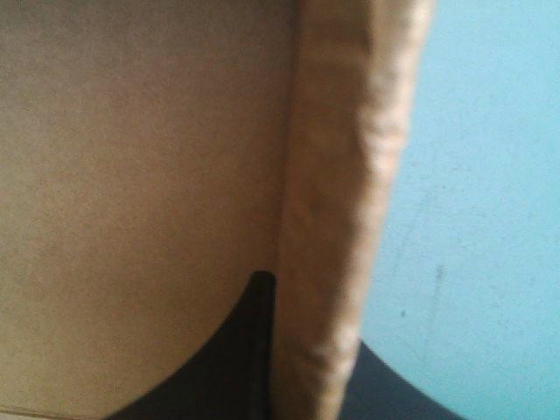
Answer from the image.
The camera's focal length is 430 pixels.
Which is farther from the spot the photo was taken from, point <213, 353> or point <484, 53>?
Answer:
Point <484, 53>.
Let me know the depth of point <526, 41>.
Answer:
About 313 mm.
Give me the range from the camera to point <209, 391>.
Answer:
About 65 mm.
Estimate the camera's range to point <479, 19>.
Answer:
About 309 mm.
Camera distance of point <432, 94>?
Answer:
About 299 mm.
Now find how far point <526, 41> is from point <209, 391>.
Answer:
About 340 mm.
